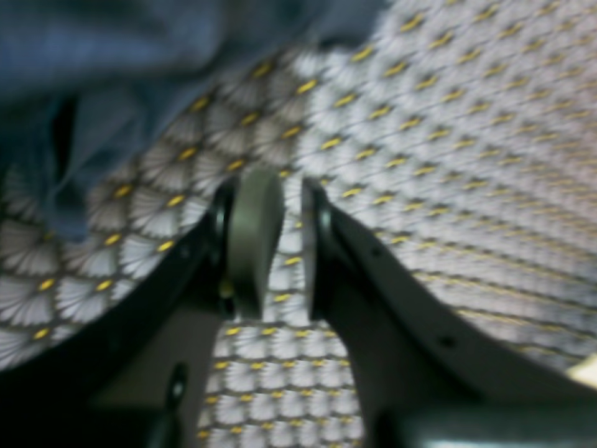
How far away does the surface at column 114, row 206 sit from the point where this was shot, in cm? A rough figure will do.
18 cm

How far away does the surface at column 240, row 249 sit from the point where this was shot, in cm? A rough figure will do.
9 cm

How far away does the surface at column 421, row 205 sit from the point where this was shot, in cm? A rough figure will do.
27 cm

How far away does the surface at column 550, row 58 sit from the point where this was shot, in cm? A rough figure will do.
28 cm

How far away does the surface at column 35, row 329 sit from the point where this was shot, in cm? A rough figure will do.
18 cm

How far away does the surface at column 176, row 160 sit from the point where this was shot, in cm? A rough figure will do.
19 cm

